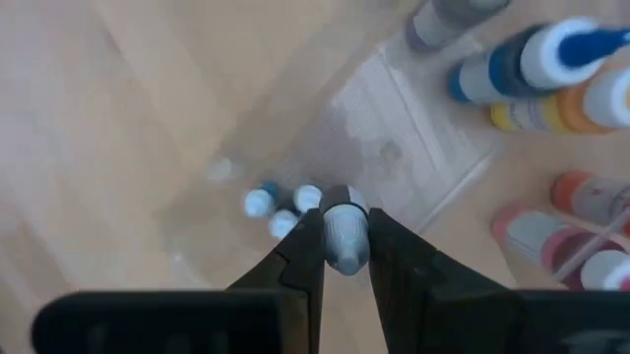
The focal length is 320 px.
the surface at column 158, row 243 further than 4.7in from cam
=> Yep.
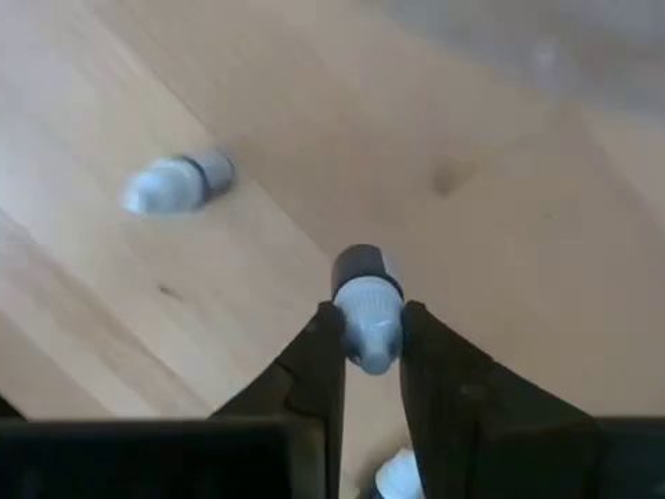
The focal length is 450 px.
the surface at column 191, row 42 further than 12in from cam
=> Nope.
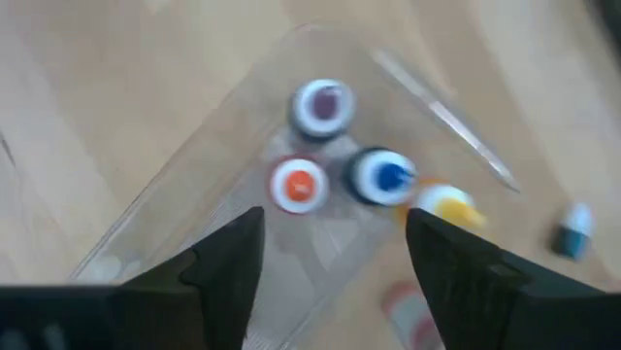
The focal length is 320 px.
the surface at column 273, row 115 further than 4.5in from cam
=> Yep.
